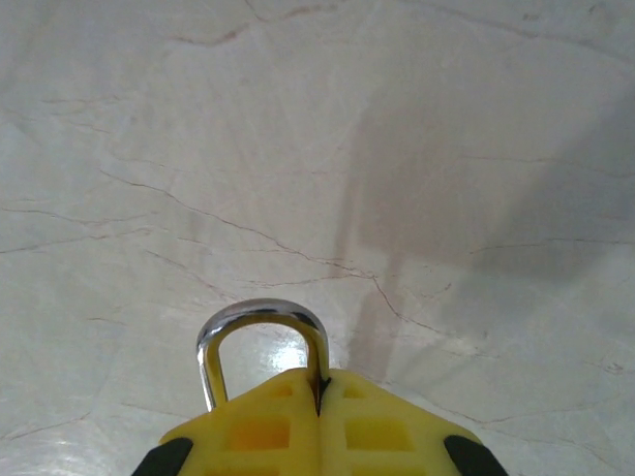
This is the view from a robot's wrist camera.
The camera's distance to the point at [254, 69] comes out to 127 mm.
Looking through the camera, the point at [303, 227] is about 135 mm away.
Comparing the point at [362, 280] with the point at [70, 462], the nearer to the camera is the point at [362, 280].
The point at [92, 76] is at a depth of 139 mm.
